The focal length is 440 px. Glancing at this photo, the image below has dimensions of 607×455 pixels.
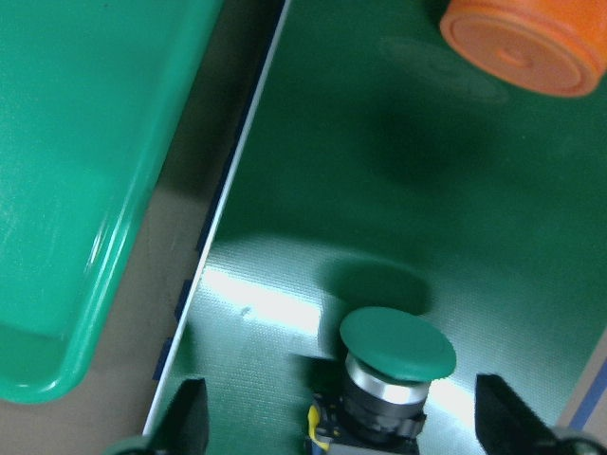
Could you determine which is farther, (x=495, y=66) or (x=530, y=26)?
(x=495, y=66)

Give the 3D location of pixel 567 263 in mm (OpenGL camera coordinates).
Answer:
(96, -13, -162)

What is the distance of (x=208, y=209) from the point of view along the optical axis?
8.46 inches

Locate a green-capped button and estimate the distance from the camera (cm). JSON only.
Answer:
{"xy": [395, 347], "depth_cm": 14.1}

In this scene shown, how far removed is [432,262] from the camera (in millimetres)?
159

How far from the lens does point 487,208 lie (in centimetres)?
15.6

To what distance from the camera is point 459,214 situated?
0.510ft

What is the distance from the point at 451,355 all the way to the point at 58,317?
187mm

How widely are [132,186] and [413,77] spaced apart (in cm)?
12.1

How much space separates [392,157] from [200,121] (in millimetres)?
100

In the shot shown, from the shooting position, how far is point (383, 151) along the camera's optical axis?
14.9 centimetres

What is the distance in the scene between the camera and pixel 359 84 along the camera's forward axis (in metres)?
0.144

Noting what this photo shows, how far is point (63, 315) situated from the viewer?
21.9 cm

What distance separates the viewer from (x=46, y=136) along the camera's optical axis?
0.199 m

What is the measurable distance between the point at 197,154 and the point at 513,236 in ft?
0.461

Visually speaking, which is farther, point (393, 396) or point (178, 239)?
point (178, 239)

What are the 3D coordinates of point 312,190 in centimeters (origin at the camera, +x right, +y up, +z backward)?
(0.2, 1.3, -15.0)

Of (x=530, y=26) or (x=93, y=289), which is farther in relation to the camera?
(x=93, y=289)
